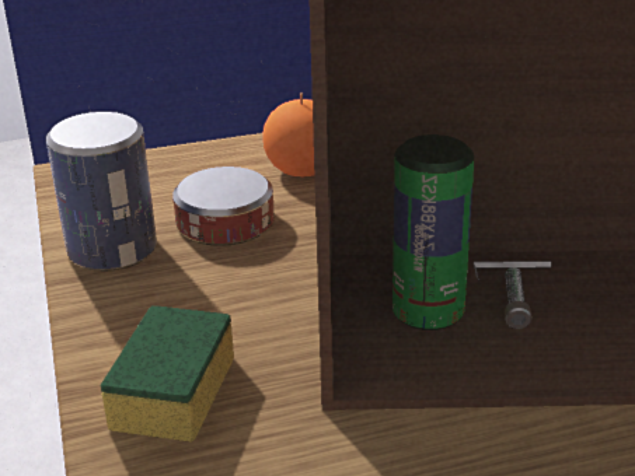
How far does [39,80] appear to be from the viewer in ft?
4.292

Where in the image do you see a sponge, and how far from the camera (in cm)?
[168,373], 64.2 cm

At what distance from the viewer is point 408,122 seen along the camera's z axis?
0.755 m

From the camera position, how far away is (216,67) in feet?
4.481

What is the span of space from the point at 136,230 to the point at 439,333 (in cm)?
25.8

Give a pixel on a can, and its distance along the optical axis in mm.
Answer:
(431, 230), 677 mm

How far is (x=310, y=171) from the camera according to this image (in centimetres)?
92.5

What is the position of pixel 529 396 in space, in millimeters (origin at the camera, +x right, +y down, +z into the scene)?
(139, 104, 659)

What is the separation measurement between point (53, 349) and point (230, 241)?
178 mm

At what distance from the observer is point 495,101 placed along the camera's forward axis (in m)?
0.746

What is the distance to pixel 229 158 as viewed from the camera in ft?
3.237

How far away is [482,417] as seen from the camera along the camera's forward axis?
2.147 ft

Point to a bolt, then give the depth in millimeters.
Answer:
(516, 304), 718 millimeters

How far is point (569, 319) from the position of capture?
732 mm

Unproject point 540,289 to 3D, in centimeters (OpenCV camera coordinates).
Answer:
(17.0, 3.9, 76.7)
